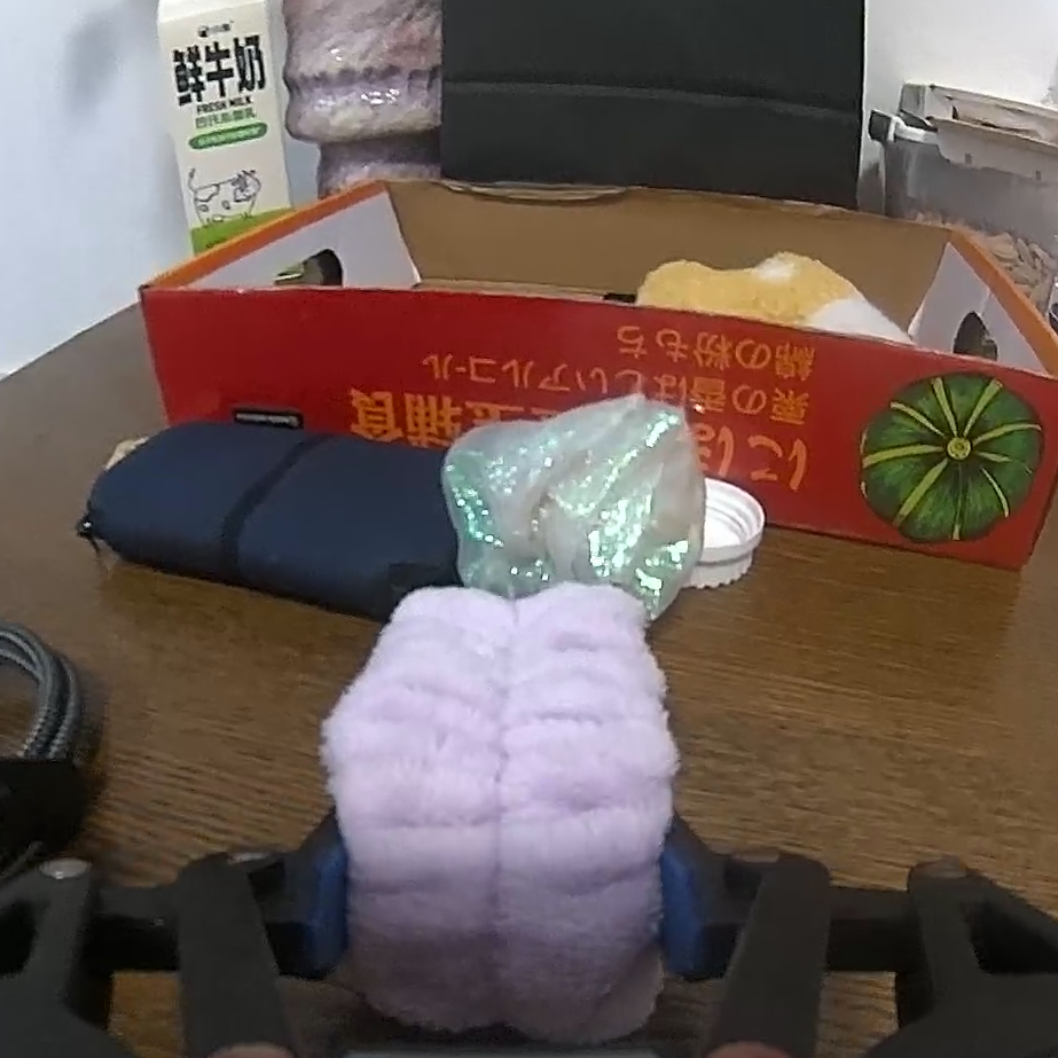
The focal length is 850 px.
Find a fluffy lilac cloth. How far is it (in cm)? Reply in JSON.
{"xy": [498, 752], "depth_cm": 12.2}
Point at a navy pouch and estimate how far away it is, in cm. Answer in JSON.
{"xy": [326, 519], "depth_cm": 23.1}
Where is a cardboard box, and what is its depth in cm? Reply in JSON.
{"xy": [465, 307], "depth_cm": 25.0}
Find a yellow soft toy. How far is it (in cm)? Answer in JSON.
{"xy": [790, 287], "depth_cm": 31.4}
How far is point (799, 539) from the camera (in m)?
0.262
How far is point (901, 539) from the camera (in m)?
0.255
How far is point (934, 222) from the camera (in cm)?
37.4
